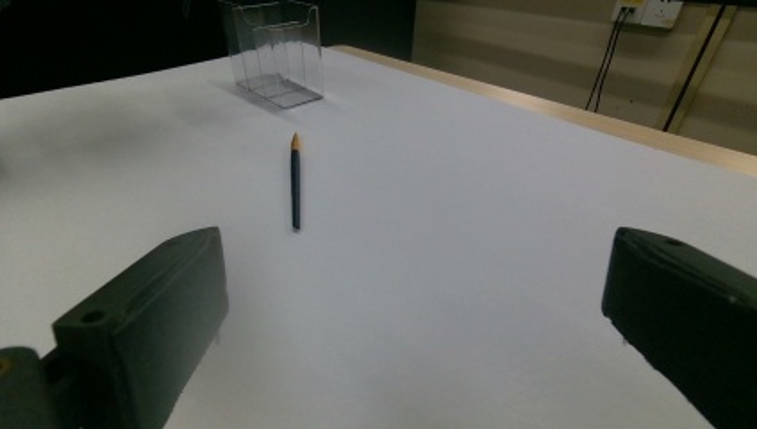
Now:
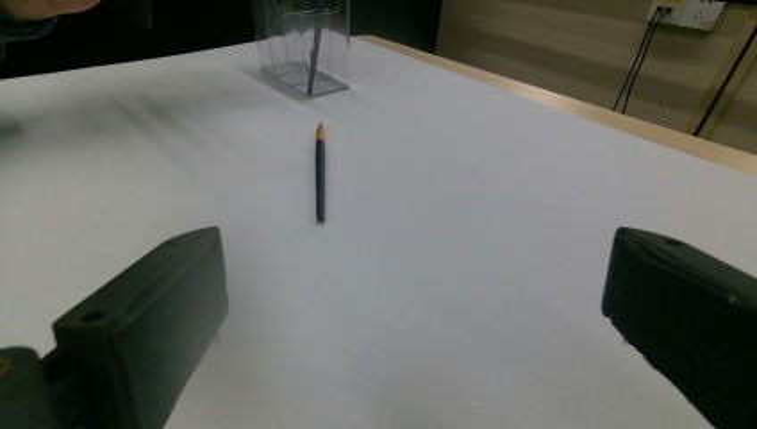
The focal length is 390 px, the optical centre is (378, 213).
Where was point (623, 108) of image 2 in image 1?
[596, 106]
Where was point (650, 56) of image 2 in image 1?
[617, 54]
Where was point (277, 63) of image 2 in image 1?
[251, 76]
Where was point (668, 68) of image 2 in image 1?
[635, 66]
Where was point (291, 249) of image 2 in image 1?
[270, 256]
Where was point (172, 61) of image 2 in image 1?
[146, 79]
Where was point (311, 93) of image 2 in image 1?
[286, 105]
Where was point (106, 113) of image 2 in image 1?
[80, 133]
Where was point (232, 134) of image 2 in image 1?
[209, 148]
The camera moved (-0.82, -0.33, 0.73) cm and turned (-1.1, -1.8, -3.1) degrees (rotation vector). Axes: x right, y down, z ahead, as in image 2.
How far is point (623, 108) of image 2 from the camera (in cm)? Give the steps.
In image 1: (596, 106)
Lens distortion: small
Without the rotation = (596, 106) rotated by (1.1, 1.8, 3.1) degrees = (619, 108)
Disparity in x = 619 − 623 = -4 px, too small to triangulate
Estimated depth ≈ 135.3 cm
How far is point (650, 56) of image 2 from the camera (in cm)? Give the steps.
In image 1: (617, 54)
Lens distortion: small
Without the rotation = (617, 54) rotated by (1.1, 1.8, 3.1) degrees = (645, 56)
Disparity in x = 645 − 650 = -5 px, too small to triangulate
Estimated depth ≈ 123.4 cm
